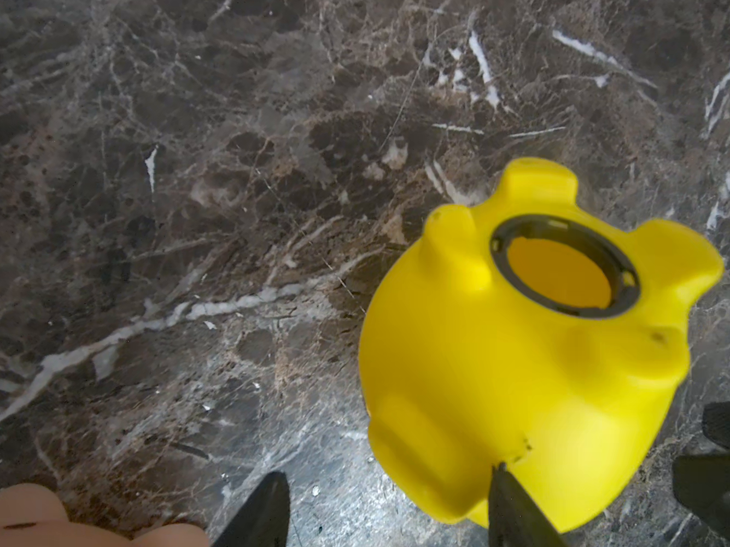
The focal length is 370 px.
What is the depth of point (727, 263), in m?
0.261
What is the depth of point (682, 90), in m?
0.248
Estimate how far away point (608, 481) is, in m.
0.101
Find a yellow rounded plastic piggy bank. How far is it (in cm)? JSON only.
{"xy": [525, 359], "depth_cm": 10.0}
